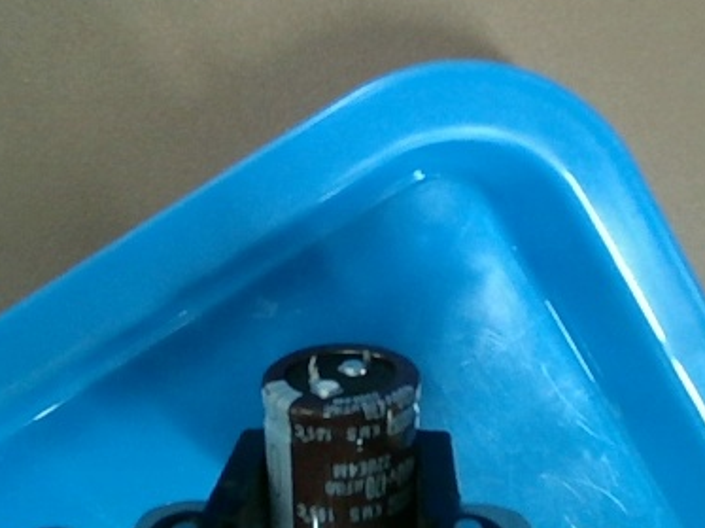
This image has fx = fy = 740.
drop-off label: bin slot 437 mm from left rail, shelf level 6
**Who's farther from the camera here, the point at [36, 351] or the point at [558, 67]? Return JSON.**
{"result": "point at [558, 67]"}

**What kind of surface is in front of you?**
There is a shiny blue tray with a rounded corner, resting on a plain brownish surface.

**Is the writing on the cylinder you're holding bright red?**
No, the writing is whitish.

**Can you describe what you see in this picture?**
My black gripper is holding a dark brown cylindrical capacitor with two metal terminals on its end, over a blue tray.

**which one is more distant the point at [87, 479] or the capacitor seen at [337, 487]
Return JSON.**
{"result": "point at [87, 479]"}

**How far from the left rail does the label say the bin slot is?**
The label says the bin slot is 437 mm from the left rail.

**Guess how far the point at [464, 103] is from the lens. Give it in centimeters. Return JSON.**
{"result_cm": 12.2}

